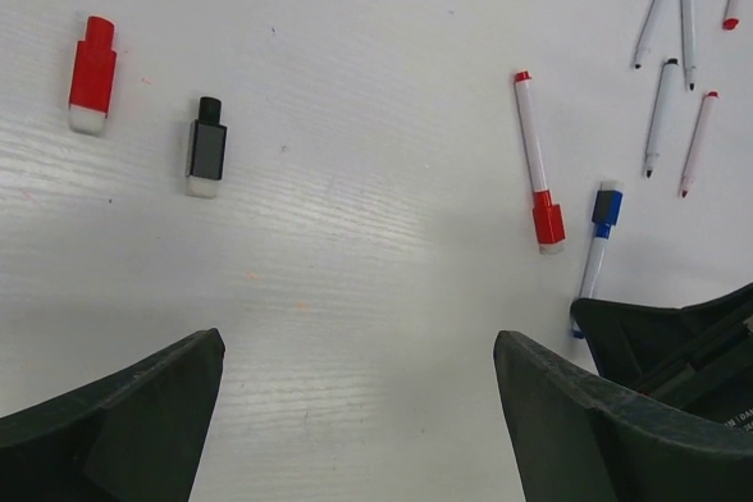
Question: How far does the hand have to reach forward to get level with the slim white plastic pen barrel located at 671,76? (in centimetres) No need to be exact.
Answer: around 27 centimetres

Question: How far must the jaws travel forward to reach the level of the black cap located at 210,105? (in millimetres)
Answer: around 105 millimetres

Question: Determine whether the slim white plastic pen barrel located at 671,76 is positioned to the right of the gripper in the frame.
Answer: yes

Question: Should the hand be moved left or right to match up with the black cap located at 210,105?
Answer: left

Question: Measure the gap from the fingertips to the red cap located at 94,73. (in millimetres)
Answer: around 139 millimetres

